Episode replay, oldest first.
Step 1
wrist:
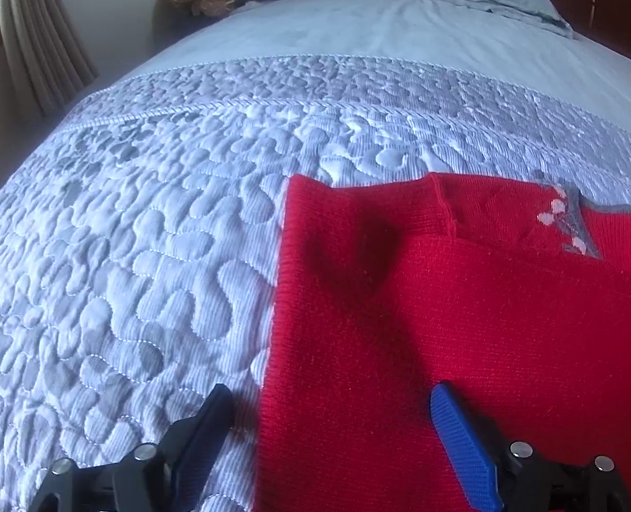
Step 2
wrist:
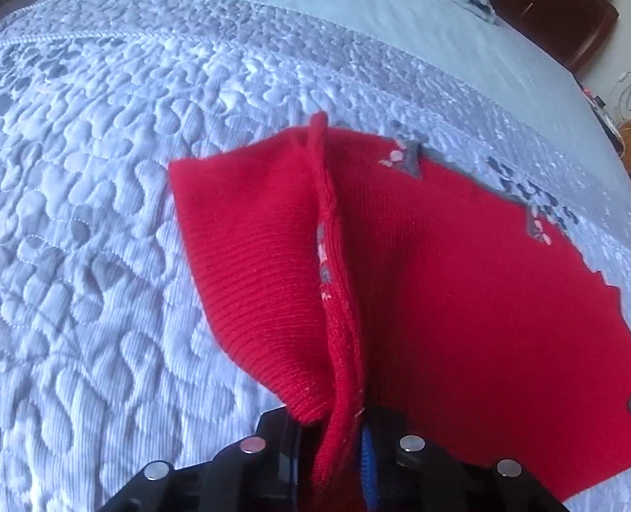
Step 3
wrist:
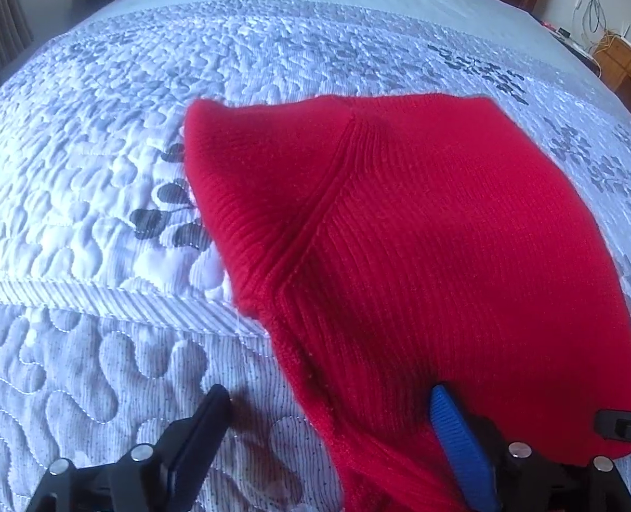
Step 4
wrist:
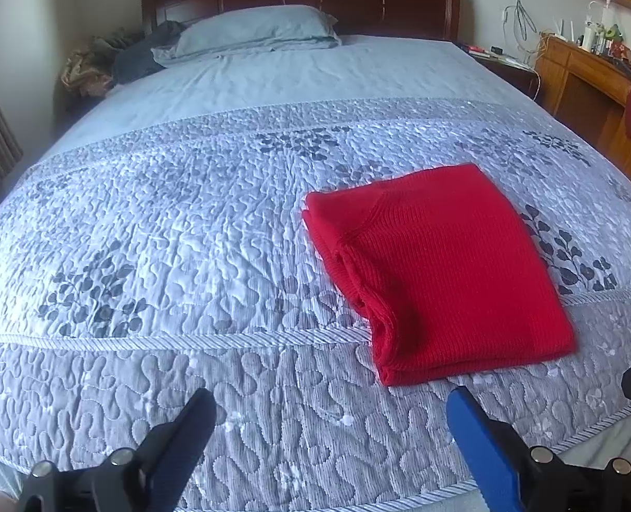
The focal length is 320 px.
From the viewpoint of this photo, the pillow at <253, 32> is 1229 mm away.
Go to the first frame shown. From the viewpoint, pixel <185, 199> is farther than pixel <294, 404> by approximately 88 mm.
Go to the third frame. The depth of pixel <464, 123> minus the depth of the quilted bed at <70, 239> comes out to 84 mm.
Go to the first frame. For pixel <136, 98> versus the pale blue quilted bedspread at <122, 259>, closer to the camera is the pale blue quilted bedspread at <122, 259>.
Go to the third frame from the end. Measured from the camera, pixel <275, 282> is 109 mm away.
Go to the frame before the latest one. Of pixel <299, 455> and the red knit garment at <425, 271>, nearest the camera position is pixel <299, 455>.
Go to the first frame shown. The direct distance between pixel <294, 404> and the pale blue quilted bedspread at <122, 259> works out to 132 mm.
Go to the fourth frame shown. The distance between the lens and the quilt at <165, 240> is 398 mm.
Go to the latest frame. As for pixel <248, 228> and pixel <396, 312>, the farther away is pixel <248, 228>.
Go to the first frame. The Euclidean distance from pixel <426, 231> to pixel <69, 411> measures 197 mm.
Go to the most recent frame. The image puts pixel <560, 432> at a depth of 169 mm.
